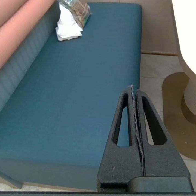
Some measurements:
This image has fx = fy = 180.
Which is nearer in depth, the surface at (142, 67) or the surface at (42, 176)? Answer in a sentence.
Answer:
The surface at (42, 176) is nearer the lens.
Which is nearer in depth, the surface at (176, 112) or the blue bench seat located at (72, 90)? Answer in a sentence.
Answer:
The blue bench seat located at (72, 90) is nearer the lens.
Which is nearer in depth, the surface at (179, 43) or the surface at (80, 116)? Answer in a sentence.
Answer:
The surface at (179, 43) is nearer the lens.
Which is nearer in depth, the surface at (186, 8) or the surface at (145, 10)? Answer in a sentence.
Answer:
The surface at (186, 8) is nearer the lens.
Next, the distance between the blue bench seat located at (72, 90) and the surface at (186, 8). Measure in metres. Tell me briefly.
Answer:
Best guess: 0.514 metres.
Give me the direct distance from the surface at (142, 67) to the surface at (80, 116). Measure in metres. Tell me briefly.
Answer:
Approximately 0.971 metres.
